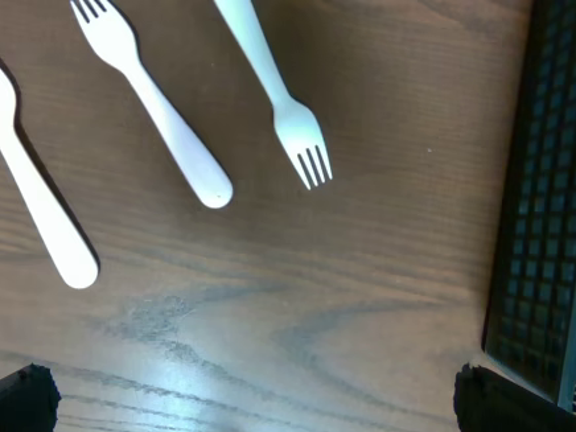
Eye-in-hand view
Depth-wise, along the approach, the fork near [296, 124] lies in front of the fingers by 20.0 centimetres.
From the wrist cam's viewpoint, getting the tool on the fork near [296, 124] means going up.
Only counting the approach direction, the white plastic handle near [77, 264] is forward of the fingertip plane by 16.0 centimetres.
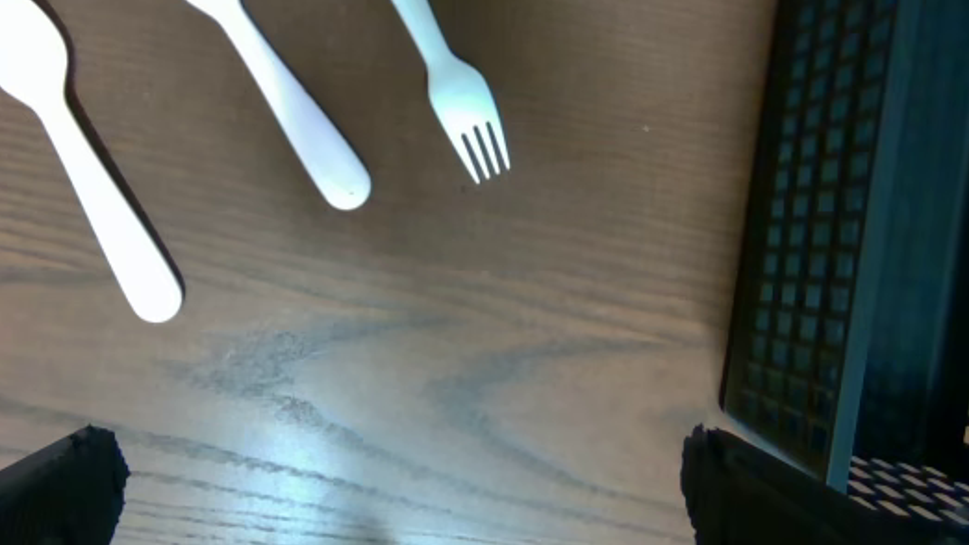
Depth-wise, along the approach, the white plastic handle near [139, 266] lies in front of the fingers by 16.4 centimetres.
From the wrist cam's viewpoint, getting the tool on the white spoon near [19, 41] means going up.
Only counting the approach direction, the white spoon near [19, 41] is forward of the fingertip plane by 20.4 centimetres.
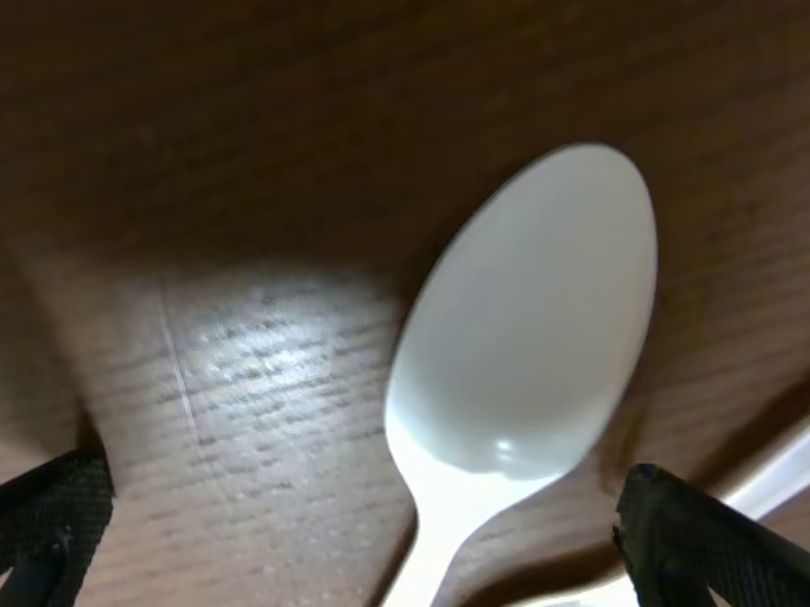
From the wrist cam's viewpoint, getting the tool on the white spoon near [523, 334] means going up.
